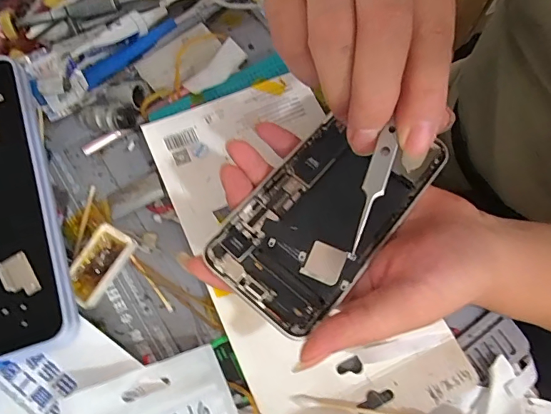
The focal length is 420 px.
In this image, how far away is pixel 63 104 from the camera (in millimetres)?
301

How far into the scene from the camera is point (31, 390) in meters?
0.227

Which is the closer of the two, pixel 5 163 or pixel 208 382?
pixel 208 382

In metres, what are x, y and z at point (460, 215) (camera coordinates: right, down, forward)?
(0.103, 0.005, 0.236)

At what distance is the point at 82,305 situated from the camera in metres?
0.247

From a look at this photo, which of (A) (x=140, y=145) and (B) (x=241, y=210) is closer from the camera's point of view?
(B) (x=241, y=210)

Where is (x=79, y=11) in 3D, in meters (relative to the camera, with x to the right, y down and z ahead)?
(-0.145, -0.144, 0.312)

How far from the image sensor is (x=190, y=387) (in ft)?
0.743

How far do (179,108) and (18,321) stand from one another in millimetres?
164

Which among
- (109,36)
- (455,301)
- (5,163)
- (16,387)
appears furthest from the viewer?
(109,36)

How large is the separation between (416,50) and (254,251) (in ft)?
0.398

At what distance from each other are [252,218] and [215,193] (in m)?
0.057

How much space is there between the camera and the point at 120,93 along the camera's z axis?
0.292 metres

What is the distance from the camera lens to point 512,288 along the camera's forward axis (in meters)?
0.223

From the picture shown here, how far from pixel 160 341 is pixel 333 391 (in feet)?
0.350

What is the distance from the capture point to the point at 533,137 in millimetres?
349

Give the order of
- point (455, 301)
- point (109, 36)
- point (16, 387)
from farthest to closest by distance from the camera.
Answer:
point (109, 36), point (16, 387), point (455, 301)

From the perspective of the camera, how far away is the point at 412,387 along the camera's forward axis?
0.778ft

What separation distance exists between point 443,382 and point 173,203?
19.2 cm

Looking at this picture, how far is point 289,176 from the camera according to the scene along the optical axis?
0.240 metres

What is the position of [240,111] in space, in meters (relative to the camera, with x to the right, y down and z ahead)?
(-0.025, -0.067, 0.296)

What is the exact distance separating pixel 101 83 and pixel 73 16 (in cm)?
5.5

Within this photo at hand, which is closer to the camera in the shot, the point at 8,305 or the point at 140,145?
the point at 8,305
